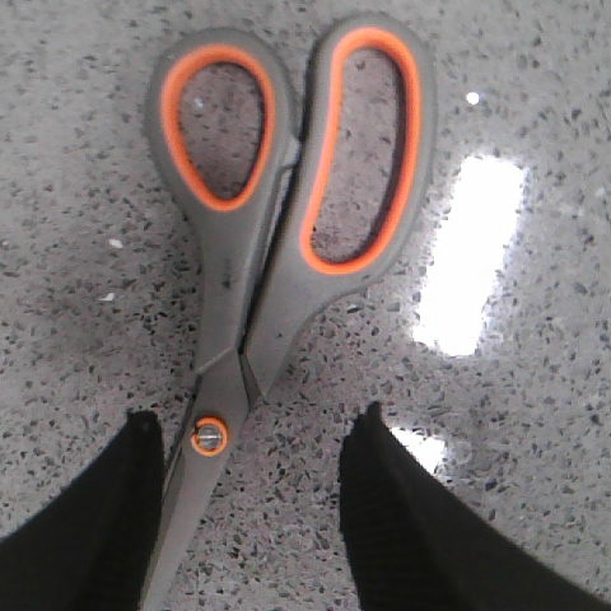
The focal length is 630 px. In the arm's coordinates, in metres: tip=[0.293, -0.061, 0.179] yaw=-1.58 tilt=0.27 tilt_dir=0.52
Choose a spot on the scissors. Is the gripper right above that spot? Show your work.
Scissors: pixel (267, 280)
Going straight down, the gripper lands at: (278, 375)
Error right in the image ≈ -0.003 m
Error up in the image ≈ 0.026 m
Image right, in the arm's axes = (cos(yaw), sin(yaw)) = (cos(-1.58), sin(-1.58)) = (-0.009, -1.000)
Image up, in the arm's axes = (-sin(yaw), cos(yaw)) = (1.000, -0.009)
Move = error right × image right + error up × image up = -0.003 × (-0.009, -1.000) + 0.026 × (1.000, -0.009) = (0.026, 0.003) m
Target = tip + move = (0.293, -0.061) + (0.026, 0.003) = (0.319, -0.058) m
Length of the move = √(0.026² + 0.003²) = 0.026 m
Lined up (within 0.02 m)? 0.026 ≥ 0.02, so no
